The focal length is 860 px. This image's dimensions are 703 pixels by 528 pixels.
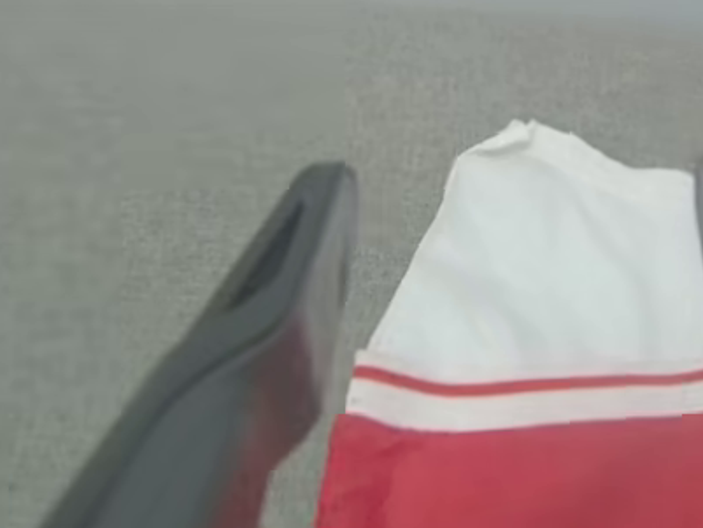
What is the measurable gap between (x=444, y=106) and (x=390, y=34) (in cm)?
6.2

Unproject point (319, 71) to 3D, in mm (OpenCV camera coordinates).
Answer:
(-14, -83, 376)

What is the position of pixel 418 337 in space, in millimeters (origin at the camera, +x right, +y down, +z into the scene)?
(20, 22, 273)

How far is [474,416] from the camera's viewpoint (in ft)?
0.848

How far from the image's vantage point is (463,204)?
0.311m

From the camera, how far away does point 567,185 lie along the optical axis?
12.40 inches

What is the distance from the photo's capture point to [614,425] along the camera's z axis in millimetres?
255

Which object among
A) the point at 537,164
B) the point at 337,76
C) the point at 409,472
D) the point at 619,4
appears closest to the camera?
the point at 409,472

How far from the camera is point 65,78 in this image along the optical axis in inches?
14.77

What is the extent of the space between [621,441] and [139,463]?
20.5 cm

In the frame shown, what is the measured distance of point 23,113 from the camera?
1.180 ft

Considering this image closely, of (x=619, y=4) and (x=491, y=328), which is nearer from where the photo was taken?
(x=491, y=328)

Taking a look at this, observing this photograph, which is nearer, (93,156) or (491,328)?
(491,328)

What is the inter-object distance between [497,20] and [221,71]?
131mm

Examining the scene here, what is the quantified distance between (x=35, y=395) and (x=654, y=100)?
0.829 feet

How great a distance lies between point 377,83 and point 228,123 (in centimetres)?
6.3

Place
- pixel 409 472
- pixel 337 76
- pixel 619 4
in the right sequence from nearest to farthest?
1. pixel 409 472
2. pixel 337 76
3. pixel 619 4

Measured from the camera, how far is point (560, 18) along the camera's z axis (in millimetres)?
407

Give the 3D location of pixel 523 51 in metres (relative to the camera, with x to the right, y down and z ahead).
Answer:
(0.076, -0.097, 0.385)

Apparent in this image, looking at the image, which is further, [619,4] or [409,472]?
[619,4]

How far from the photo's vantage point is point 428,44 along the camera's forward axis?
0.391 meters

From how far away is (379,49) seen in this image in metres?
0.386

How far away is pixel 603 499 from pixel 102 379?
148 millimetres
